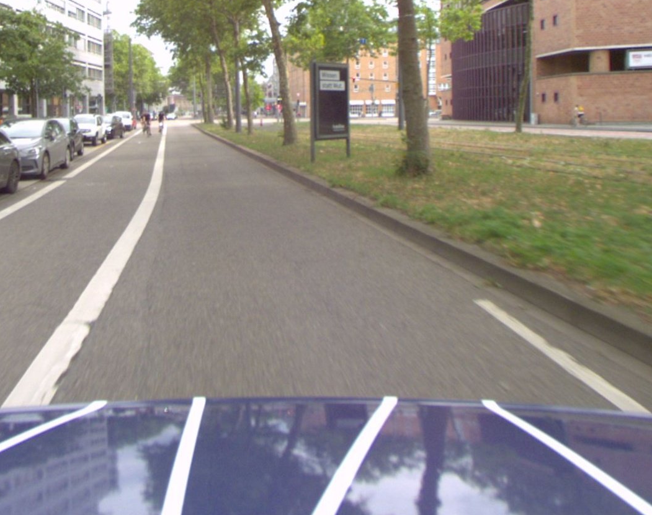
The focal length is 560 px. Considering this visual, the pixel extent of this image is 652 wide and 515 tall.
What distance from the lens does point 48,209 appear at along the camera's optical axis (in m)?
9.61

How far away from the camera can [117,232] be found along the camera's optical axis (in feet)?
25.3

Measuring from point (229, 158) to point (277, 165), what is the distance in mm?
4307

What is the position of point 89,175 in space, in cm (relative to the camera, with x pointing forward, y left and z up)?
(1462, 653, 206)

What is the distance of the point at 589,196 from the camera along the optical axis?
9.90m

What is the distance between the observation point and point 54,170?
14.0m

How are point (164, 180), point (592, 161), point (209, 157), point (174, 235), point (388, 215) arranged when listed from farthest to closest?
point (209, 157) > point (592, 161) > point (164, 180) > point (388, 215) > point (174, 235)

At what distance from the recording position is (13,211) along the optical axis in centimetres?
944

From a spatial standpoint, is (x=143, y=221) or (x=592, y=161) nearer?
(x=143, y=221)

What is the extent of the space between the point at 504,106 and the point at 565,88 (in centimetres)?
993

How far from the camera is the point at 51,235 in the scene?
7477mm

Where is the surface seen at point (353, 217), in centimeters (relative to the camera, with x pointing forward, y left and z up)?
(872, -33, 59)

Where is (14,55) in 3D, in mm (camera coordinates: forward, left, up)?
(20561, 13049, 8106)

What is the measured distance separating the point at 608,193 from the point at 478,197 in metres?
1.96

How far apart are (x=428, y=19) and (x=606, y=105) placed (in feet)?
68.0

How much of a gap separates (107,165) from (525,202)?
13.3m

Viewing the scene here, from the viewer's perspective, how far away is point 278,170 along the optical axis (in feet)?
46.6

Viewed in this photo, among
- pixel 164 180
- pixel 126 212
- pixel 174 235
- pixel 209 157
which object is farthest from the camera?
pixel 209 157

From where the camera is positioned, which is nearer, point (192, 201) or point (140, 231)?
point (140, 231)

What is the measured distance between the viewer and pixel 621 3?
46.8 m

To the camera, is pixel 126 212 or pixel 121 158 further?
pixel 121 158

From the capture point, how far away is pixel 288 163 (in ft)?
49.7

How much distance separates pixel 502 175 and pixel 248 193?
17.2 feet
